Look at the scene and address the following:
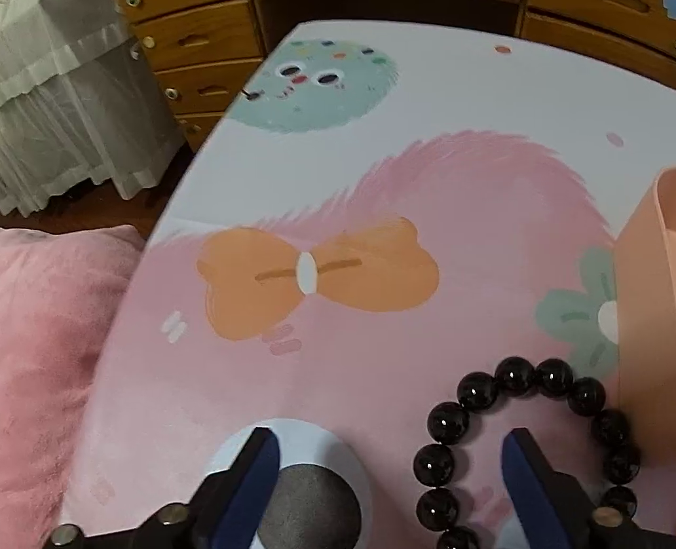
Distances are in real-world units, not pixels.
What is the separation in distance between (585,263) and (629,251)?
0.88 inches

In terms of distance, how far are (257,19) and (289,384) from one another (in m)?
0.807

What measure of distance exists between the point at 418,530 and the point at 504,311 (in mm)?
93

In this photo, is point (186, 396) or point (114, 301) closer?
point (186, 396)

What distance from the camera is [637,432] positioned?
109 millimetres

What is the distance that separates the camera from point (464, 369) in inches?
5.73

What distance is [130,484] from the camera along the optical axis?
0.141 meters

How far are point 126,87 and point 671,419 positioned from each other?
3.917ft

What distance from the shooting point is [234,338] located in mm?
167

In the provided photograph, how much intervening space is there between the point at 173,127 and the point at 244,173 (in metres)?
1.064

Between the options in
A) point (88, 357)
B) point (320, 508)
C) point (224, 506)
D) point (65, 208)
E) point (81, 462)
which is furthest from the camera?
point (65, 208)

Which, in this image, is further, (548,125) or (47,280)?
(47,280)

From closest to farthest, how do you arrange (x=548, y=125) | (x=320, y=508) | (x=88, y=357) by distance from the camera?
(x=320, y=508), (x=548, y=125), (x=88, y=357)

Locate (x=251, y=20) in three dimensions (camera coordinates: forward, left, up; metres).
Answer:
(0.699, 0.190, 0.526)

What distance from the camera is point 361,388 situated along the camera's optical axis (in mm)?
148

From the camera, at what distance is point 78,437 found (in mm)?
156

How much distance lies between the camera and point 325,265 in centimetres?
17.8

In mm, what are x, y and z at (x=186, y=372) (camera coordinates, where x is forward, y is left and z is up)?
(163, 67, -40)

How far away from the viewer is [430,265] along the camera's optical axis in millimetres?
170

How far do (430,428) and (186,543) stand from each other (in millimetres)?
92

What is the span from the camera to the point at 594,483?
114mm

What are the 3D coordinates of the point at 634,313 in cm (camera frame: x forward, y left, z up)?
(13.0, -11.8, -1.2)

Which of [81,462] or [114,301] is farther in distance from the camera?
[114,301]
